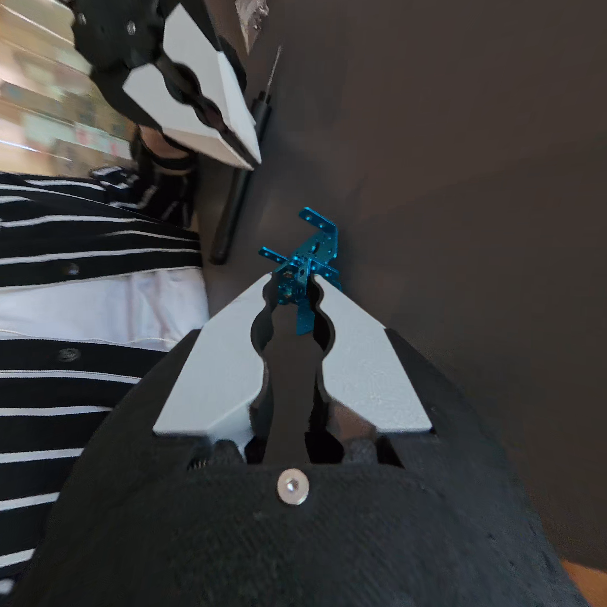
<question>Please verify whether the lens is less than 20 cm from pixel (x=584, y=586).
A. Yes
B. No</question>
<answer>A</answer>
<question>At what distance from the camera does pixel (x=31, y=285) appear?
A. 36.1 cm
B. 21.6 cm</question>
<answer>B</answer>
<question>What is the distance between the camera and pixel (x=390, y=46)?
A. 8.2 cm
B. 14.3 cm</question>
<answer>B</answer>
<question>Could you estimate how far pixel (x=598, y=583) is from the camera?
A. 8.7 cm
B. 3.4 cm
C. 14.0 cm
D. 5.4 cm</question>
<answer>A</answer>
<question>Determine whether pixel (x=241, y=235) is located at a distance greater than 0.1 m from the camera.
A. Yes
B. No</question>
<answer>A</answer>
